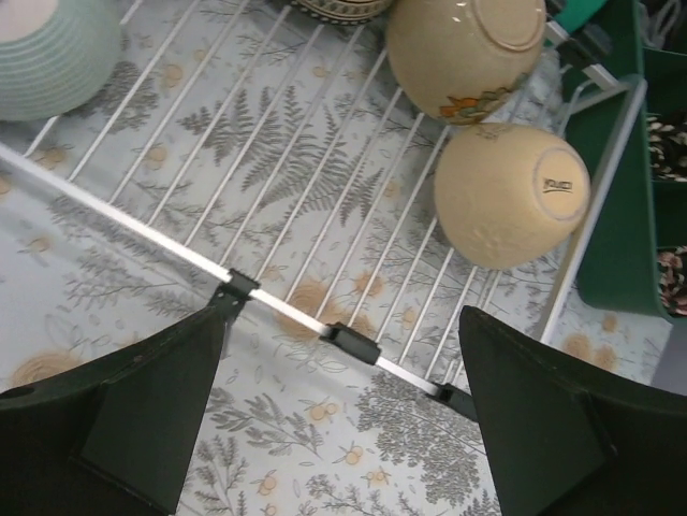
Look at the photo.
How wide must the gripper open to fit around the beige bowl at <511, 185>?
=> 10.0 cm
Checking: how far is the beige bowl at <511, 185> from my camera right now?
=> 26.8 cm
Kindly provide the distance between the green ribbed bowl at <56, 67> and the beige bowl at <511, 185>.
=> 26.0 cm
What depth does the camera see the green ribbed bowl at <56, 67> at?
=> 20.4 cm
